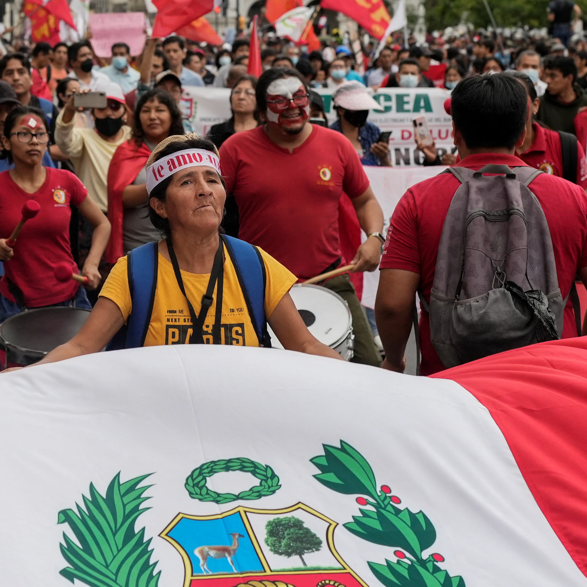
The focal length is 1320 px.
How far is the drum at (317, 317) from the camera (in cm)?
507.0
